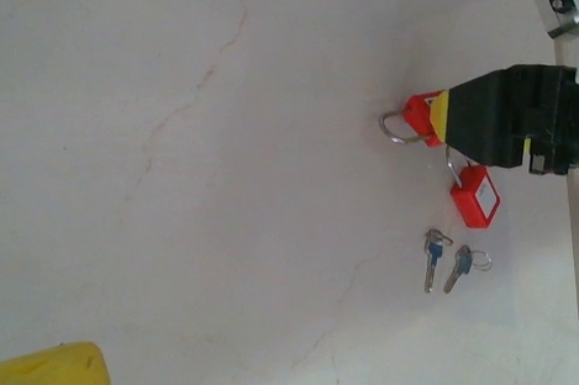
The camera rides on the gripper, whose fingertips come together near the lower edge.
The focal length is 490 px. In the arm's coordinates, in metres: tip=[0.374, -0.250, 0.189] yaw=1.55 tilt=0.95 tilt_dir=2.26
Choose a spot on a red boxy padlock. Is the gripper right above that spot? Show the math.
Red boxy padlock: at (477, 199)
Spot straight below the gripper: (64, 301)
Error right in the picture ≈ 0.319 m
Error up in the picture ≈ 0.061 m
Picture right, in the arm's axes = (cos(yaw), sin(yaw)) = (cos(1.55), sin(1.55)) = (0.021, 1.000)
Picture up, in the arm's axes = (-sin(yaw), cos(yaw)) = (-1.000, 0.021)
Move = error right × picture right + error up × picture up = 0.319 × (0.021, 1.000) + 0.061 × (-1.000, 0.021) = (-0.054, 0.320) m
Target = tip + move = (0.374, -0.250) + (-0.054, 0.320) = (0.320, 0.070) m
Distance to move = √((-0.054)² + 0.320²) = 0.325 m
Lined up (within 0.02 m)? 0.325 ≥ 0.02, so no
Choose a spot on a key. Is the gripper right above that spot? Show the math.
Key: at (463, 267)
Spot straight below the gripper: (64, 301)
Error right in the picture ≈ 0.327 m
Error up in the picture ≈ 0.001 m
Picture right, in the arm's axes = (cos(yaw), sin(yaw)) = (cos(1.55), sin(1.55)) = (0.021, 1.000)
Picture up, in the arm's axes = (-sin(yaw), cos(yaw)) = (-1.000, 0.021)
Move = error right × picture right + error up × picture up = 0.327 × (0.021, 1.000) + 0.001 × (-1.000, 0.021) = (0.006, 0.327) m
Target = tip + move = (0.374, -0.250) + (0.006, 0.327) = (0.380, 0.077) m
Distance to move = √(0.006² + 0.327²) = 0.327 m
Lined up (within 0.02 m)? 0.327 ≥ 0.02, so no
